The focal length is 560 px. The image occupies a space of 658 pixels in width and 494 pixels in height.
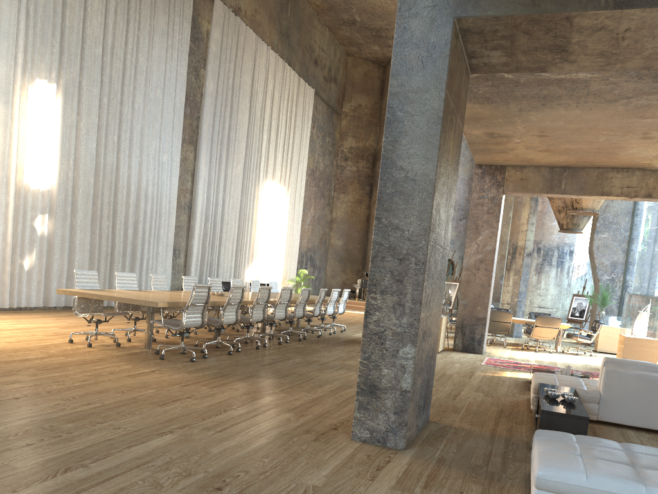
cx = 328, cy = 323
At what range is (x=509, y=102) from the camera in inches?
300

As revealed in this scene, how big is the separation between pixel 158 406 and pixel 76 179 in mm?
8672

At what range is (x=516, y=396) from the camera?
7.26m

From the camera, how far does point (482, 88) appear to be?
23.6 feet

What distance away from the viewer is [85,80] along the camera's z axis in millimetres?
11664

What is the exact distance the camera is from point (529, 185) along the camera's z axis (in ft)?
36.8

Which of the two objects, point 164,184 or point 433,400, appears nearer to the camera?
point 433,400

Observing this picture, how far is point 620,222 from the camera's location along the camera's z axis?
16.4 metres

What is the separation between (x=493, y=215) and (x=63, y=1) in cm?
946

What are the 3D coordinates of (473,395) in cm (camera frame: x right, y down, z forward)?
(181, 90, 704)

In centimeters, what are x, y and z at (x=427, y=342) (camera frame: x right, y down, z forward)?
(84, 16, 481)

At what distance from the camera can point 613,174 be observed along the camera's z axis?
35.1 ft

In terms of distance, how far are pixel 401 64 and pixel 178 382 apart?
150 inches

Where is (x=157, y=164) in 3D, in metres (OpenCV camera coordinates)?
(-4.32, -4.01, 14.24)

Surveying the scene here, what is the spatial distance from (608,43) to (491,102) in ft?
11.5

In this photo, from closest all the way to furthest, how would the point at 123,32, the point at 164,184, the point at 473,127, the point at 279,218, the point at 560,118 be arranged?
1. the point at 560,118
2. the point at 473,127
3. the point at 123,32
4. the point at 164,184
5. the point at 279,218

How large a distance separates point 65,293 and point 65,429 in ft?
12.6

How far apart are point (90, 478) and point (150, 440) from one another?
0.78m

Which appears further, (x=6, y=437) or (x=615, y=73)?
(x=615, y=73)

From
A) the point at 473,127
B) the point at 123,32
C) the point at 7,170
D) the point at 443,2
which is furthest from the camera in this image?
the point at 123,32

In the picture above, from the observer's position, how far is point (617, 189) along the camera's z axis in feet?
35.0

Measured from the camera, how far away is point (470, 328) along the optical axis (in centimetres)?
1172

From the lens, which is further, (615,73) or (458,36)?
(615,73)
